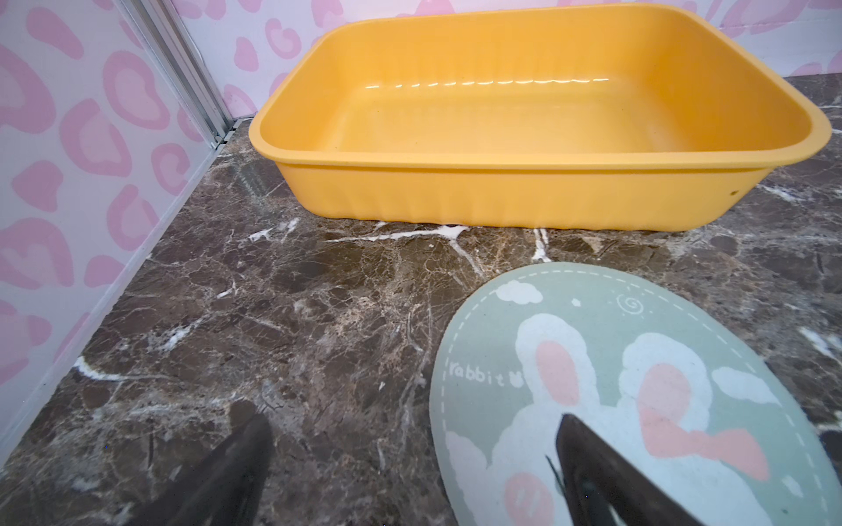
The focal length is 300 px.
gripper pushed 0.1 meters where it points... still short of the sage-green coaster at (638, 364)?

No

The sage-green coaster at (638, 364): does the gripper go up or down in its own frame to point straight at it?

Down

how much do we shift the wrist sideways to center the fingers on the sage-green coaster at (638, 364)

125 millimeters to the right

